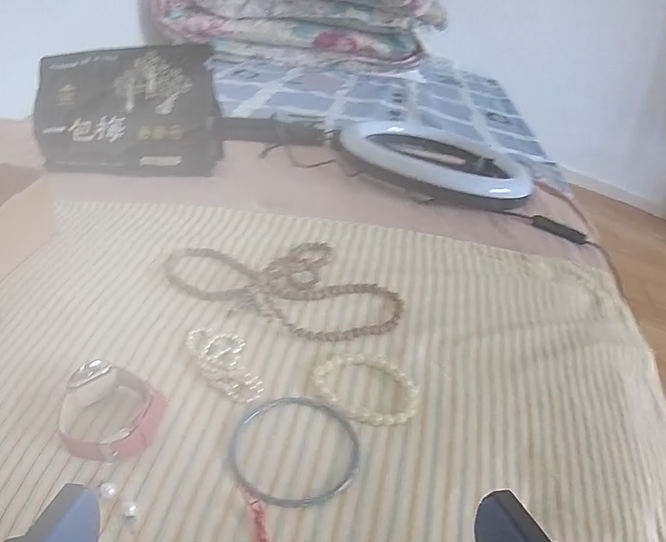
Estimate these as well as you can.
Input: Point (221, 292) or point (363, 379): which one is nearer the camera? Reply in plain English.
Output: Between point (221, 292) and point (363, 379), the one closer to the camera is point (363, 379).
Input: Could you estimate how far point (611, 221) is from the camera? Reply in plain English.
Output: The z-distance from the camera to point (611, 221) is 1456 mm.
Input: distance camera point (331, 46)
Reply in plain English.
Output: Relative to the camera, point (331, 46) sits at a depth of 1139 mm.
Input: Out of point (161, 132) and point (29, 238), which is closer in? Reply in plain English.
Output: In this photo, of point (161, 132) and point (29, 238), the one closer to the camera is point (29, 238).
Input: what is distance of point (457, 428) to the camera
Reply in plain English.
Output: Judging by eye, point (457, 428) is 270 mm from the camera.
